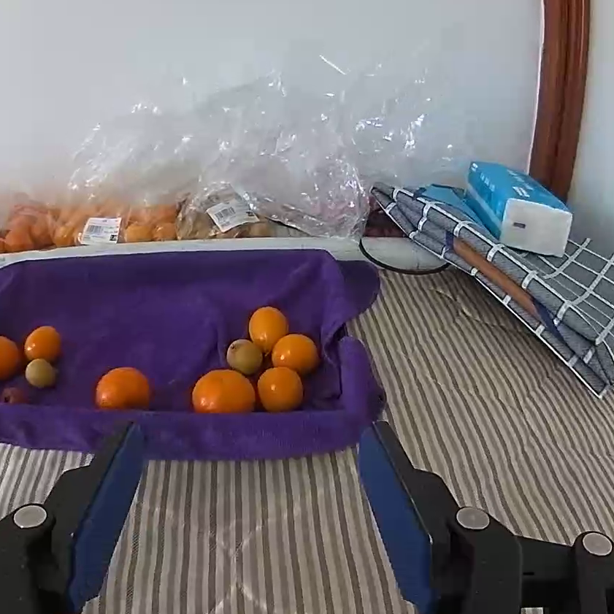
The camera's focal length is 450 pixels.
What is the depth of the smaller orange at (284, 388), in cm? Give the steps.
Physical size ≈ 3.0 cm
Edge pixels: (258, 391), (302, 386)
Size in the image = √((302 - 258)² + (391 - 386)²) = 44 px
Depth = focal length × physical size / size in the image = 450 × 3.0 / 44 = 30.7 cm
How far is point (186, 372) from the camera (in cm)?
35.0
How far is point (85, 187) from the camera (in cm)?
54.3
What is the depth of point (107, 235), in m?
0.512
